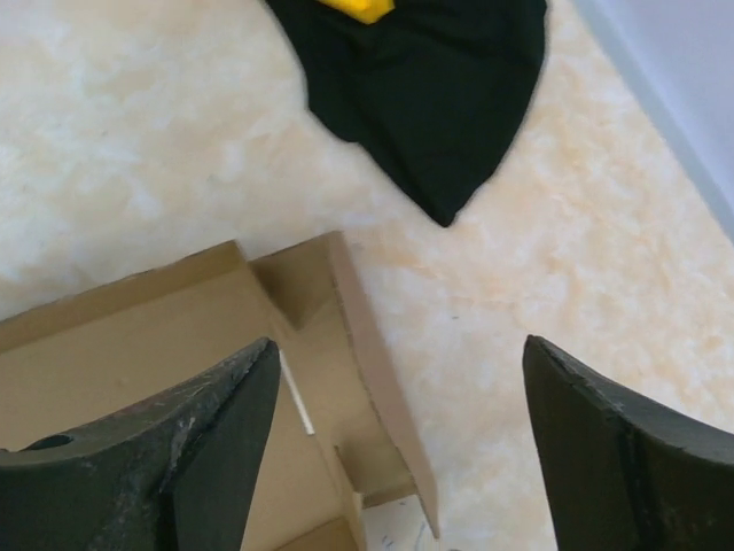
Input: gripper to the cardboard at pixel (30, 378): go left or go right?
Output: I'd say left.
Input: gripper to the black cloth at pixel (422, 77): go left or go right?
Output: I'd say right.
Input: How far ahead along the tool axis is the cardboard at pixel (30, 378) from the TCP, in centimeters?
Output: 5.5 centimeters ahead.
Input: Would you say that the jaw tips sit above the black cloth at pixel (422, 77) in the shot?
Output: No.
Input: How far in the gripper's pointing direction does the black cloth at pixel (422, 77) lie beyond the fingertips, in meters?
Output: Roughly 0.241 meters ahead of the tips.
